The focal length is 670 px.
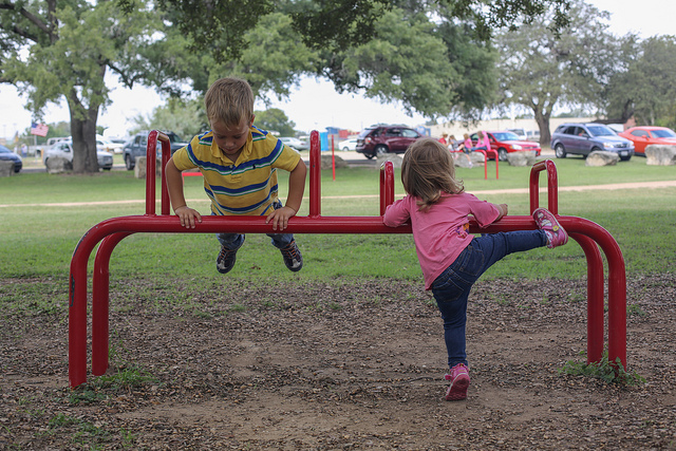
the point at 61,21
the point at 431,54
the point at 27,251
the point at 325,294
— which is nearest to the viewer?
the point at 325,294

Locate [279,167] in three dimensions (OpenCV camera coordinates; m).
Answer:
(-0.30, -0.30, 3.44)

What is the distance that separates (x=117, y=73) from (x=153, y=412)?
72.9 ft

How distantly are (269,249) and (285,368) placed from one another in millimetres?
4158

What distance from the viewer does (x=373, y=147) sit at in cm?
2853

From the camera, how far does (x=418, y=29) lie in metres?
24.9

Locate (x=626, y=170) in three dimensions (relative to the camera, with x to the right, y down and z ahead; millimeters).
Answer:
(9307, -1770, 21625)

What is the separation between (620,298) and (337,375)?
1.52 m

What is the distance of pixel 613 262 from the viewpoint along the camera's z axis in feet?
10.8

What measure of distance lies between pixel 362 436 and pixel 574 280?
375cm

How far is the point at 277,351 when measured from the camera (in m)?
4.16

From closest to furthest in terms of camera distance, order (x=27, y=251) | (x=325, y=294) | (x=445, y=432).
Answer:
(x=445, y=432)
(x=325, y=294)
(x=27, y=251)

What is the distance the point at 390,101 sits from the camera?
2534cm

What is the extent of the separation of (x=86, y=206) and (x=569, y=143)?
68.9ft

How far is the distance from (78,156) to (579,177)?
58.6 feet

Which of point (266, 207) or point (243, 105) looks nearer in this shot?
point (243, 105)

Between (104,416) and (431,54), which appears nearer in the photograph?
(104,416)

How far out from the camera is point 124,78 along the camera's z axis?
23.5 meters

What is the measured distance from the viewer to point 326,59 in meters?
26.5

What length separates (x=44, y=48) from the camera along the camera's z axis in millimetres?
19859

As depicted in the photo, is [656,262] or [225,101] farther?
[656,262]

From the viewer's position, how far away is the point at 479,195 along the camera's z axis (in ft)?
47.1

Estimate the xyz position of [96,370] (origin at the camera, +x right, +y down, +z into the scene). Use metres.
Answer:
(-1.27, 0.76, 3.53)
